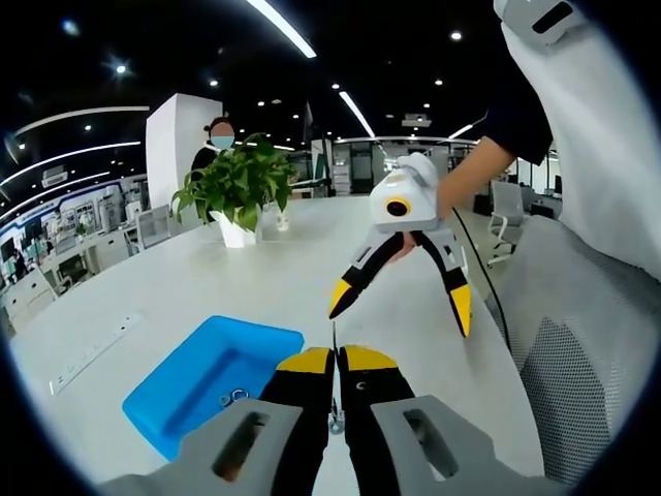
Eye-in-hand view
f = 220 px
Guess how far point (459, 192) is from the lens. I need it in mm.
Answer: 280 mm.
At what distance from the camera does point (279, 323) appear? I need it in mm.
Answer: 291 mm.
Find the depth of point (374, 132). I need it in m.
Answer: 4.930 m.
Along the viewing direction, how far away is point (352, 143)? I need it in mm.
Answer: 5022 mm.
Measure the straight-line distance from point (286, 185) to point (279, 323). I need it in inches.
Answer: 17.4 in.
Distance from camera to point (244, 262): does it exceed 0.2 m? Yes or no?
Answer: Yes.
